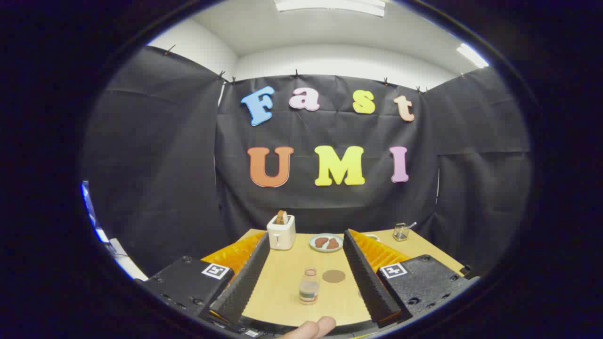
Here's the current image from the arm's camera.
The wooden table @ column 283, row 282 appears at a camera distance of 18 inches.
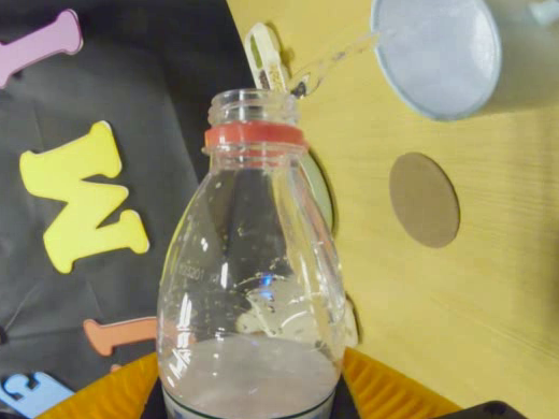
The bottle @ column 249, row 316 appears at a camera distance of 3 inches.
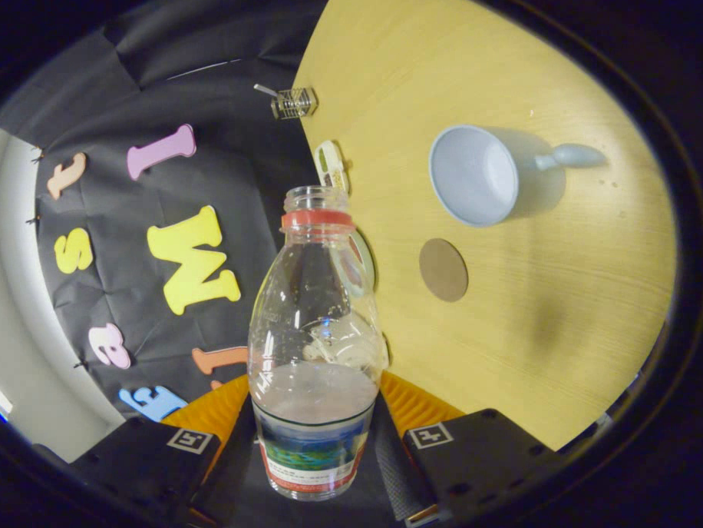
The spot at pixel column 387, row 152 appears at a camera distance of 16 inches.
